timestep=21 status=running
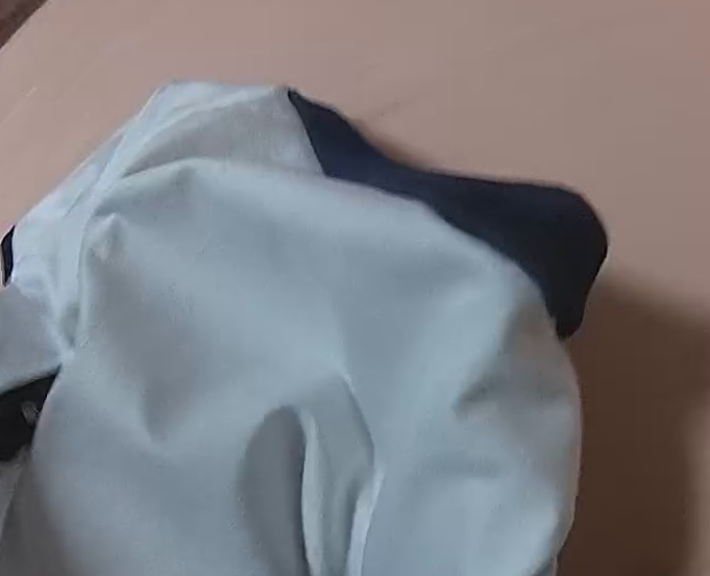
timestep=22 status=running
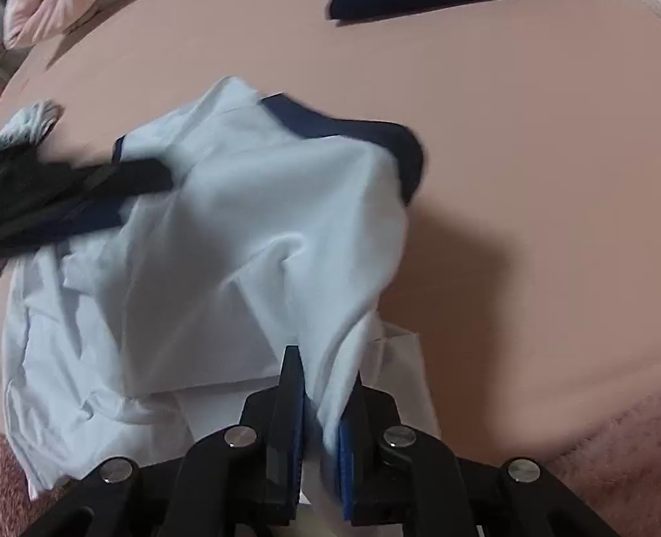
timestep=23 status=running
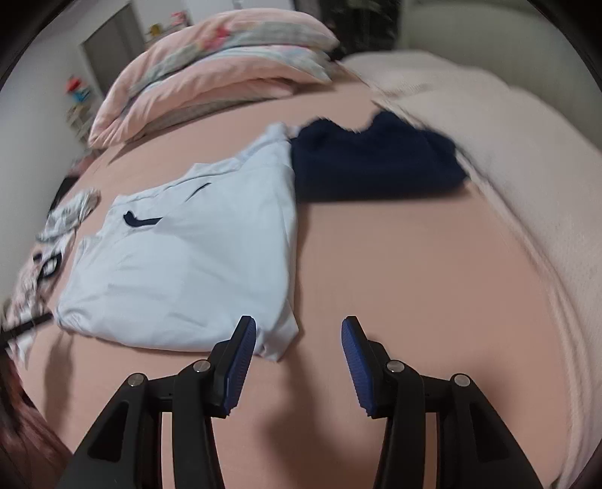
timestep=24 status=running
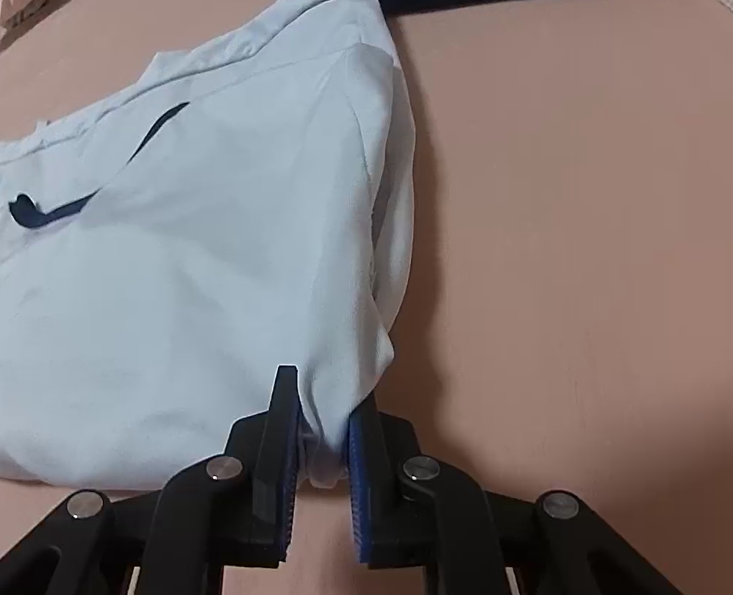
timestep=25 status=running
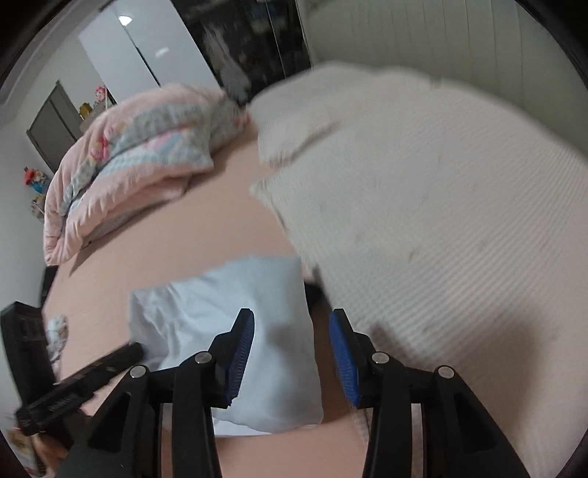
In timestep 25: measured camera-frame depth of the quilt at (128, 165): 16.0 in
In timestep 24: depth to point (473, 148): 7.3 in
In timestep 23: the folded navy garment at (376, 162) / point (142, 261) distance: 10.0 in
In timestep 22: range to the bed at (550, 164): 7.5 in
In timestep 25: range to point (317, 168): 11.2 in
